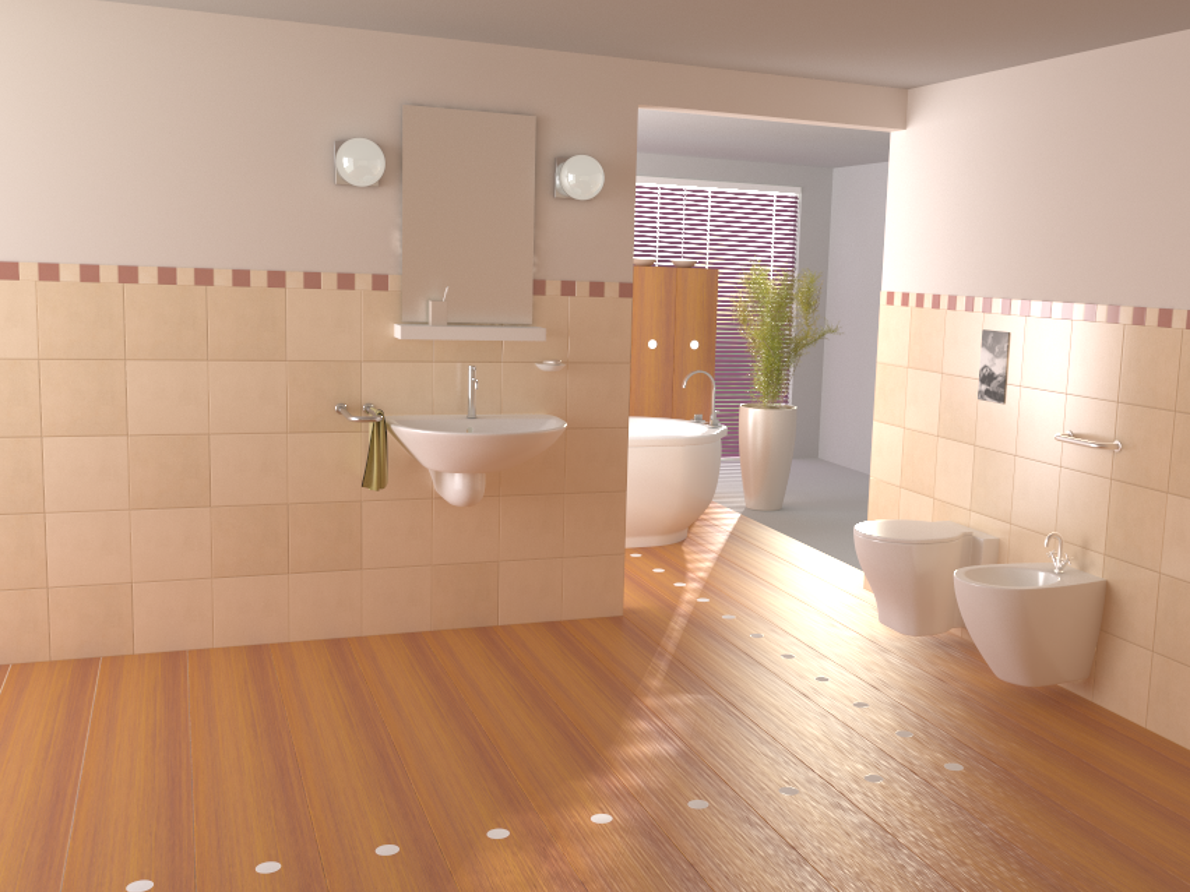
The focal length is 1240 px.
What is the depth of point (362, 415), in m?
4.49
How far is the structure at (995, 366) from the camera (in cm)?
486.6
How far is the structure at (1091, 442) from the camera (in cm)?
433.4
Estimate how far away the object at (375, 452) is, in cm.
455.2
